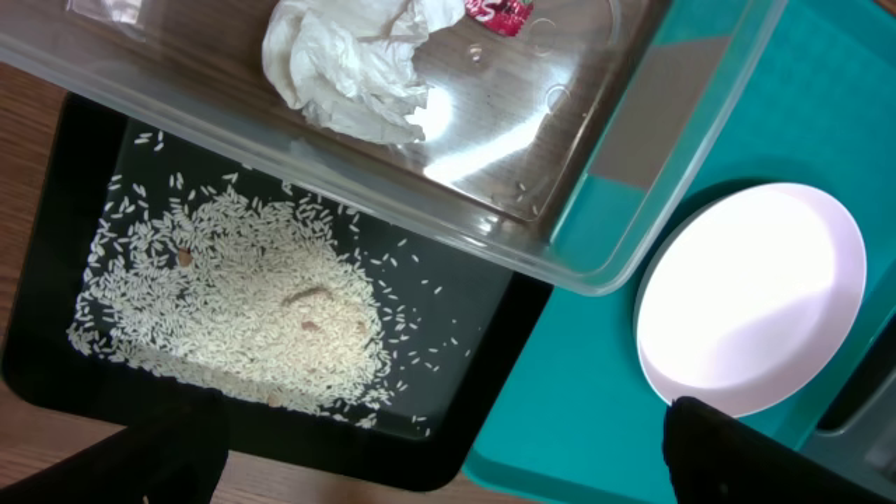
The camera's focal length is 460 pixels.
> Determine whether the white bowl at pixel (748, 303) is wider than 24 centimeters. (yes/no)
No
